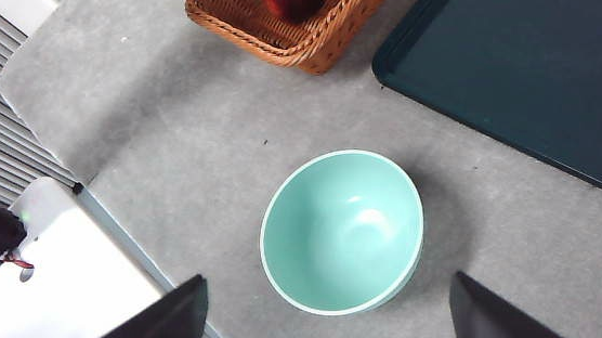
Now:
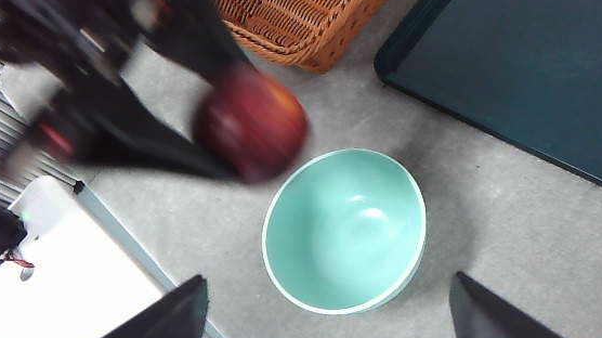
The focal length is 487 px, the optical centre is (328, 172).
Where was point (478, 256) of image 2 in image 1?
[475, 256]
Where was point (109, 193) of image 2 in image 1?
[108, 194]
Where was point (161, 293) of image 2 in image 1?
[160, 294]
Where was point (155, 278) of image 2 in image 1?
[155, 280]
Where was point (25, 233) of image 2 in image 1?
[24, 234]
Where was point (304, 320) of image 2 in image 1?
[303, 321]
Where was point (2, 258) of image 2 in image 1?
[2, 259]
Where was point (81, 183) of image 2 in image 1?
[80, 185]
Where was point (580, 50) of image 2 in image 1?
[577, 51]
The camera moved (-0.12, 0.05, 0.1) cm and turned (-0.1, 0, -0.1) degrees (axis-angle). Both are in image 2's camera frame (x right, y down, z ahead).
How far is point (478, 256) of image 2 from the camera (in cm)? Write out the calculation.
Match in image 1: (475, 256)
Lens distortion: small
With the camera's turn undone = (475, 256) rotated by (0.1, 0, 0.1) degrees = (475, 255)
Shift in x = 475 - 478 = -3 px, too small to triangulate
Depth by eye: about 34.5 cm
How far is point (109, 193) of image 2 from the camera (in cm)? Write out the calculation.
Match in image 1: (108, 194)
Lens distortion: small
With the camera's turn undone = (108, 194) rotated by (0.1, 0, 0.1) degrees = (108, 193)
Shift in x = 108 - 109 = -1 px, too small to triangulate
Depth by eye: about 50.9 cm
